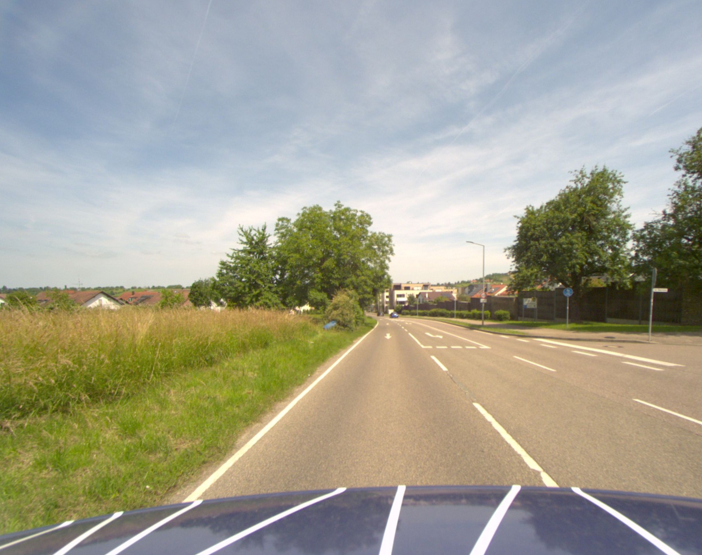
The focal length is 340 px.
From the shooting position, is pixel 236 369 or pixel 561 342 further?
pixel 561 342

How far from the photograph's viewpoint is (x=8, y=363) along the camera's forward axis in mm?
4705

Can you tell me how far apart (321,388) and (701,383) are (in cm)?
901

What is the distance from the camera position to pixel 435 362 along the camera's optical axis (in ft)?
33.7

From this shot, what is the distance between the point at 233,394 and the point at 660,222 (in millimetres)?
22727

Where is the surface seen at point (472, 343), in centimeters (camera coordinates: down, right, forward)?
(338, 632, 1645)

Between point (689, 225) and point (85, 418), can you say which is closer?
point (85, 418)

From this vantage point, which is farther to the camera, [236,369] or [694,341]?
[694,341]

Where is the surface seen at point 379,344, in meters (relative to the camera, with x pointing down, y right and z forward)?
(3.45, 1.55, 16.98)

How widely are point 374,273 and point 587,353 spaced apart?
69.2 feet

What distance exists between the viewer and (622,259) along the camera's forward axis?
22.5 m

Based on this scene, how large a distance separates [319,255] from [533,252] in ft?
57.5

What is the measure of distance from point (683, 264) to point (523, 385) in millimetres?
14850

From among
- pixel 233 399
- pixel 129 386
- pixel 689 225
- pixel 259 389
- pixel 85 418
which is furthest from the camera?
pixel 689 225

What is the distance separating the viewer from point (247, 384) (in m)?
7.35

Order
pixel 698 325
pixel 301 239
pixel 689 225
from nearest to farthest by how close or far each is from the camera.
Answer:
pixel 689 225 < pixel 698 325 < pixel 301 239

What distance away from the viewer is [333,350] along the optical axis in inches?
545

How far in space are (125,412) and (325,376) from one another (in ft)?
15.3

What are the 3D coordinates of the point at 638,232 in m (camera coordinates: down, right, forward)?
(-2.68, 16.65, 17.70)

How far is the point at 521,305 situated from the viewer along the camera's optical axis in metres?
37.0

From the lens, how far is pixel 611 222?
23247 millimetres

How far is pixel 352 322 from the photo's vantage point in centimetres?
2268

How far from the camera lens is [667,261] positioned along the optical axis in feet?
52.4
